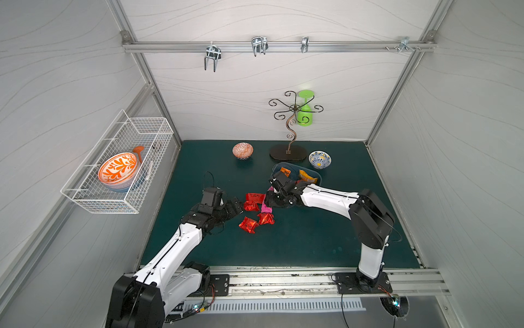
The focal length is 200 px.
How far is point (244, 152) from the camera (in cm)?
117.5
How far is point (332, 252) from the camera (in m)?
0.832
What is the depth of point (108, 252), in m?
0.698
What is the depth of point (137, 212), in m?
0.600
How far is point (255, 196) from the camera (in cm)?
98.8
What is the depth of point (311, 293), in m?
0.743
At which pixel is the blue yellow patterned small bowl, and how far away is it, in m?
(321, 160), 1.135 m
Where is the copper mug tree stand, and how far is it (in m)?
(288, 152), 1.171 m
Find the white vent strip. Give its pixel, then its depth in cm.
(212, 305), 71.6 cm
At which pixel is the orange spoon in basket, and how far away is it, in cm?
(139, 149), 76.0 cm
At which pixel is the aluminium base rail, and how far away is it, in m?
(280, 281), 0.762 m
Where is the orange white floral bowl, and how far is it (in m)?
(118, 171), 0.653 m
